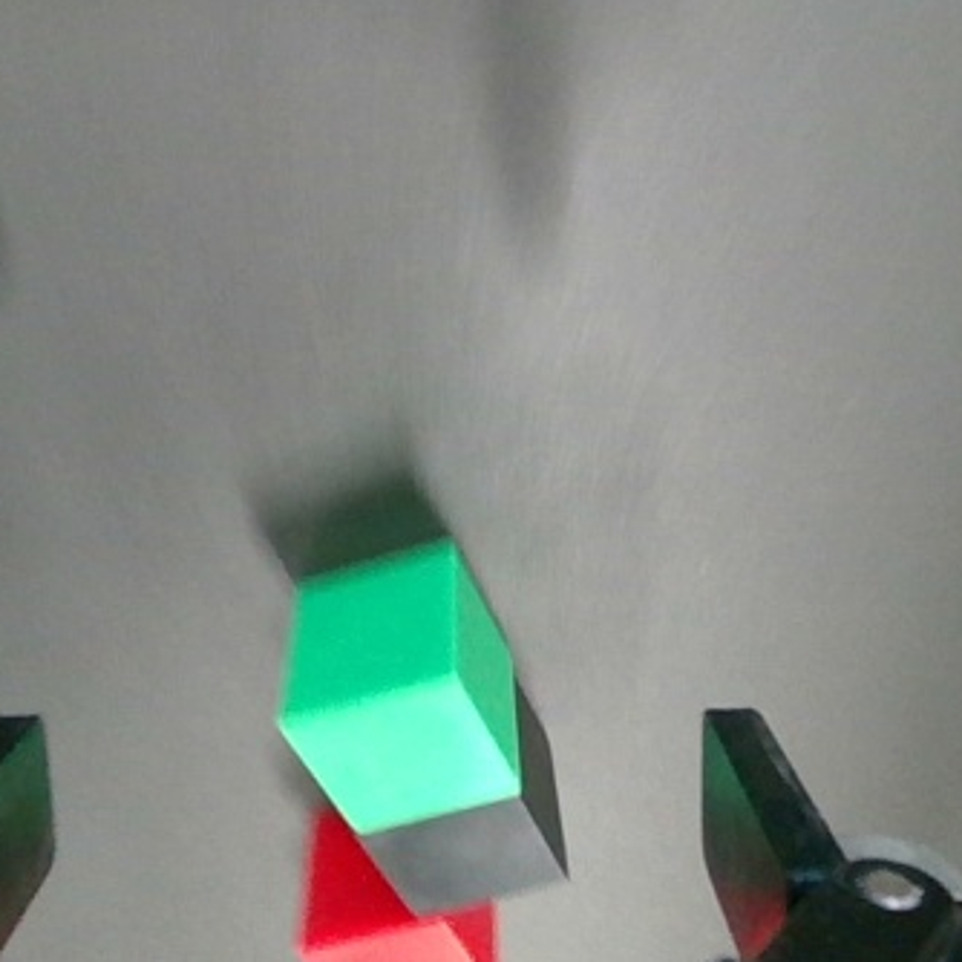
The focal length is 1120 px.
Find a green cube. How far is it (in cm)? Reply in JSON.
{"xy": [398, 704], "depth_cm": 19.3}
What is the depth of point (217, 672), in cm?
24.4
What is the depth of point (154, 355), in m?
0.201
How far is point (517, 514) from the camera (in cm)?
22.4
